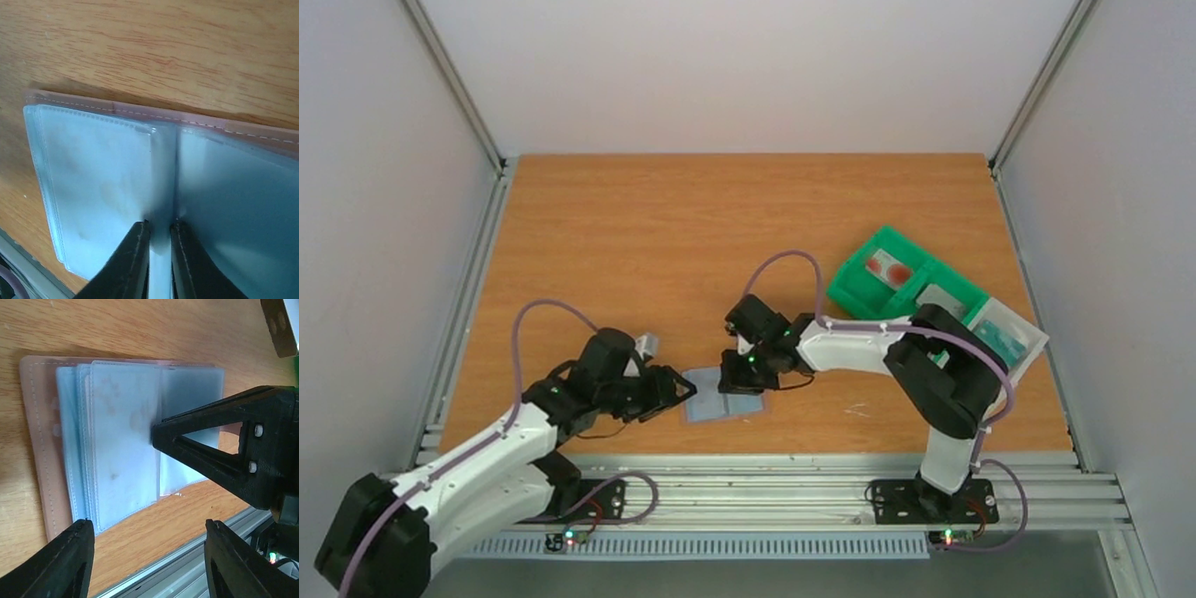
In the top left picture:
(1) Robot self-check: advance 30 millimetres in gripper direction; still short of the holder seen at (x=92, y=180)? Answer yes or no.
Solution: no
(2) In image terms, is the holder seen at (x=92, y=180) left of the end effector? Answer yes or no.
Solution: yes
